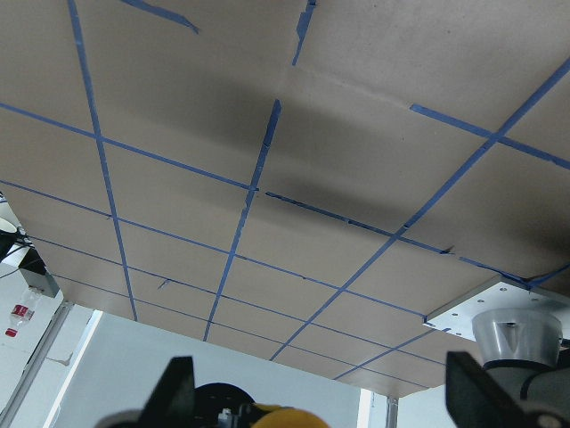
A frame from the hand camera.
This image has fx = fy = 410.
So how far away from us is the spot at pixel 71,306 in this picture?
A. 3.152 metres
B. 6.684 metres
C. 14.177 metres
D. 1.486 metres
D.
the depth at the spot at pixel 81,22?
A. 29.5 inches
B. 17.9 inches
B.
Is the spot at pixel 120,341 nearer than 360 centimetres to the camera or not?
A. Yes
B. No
A.
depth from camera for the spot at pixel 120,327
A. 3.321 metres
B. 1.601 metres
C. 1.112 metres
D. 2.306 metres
B.
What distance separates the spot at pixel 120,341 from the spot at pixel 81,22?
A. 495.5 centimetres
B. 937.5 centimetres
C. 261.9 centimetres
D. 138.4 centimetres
D.
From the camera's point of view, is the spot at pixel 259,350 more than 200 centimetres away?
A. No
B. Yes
A.
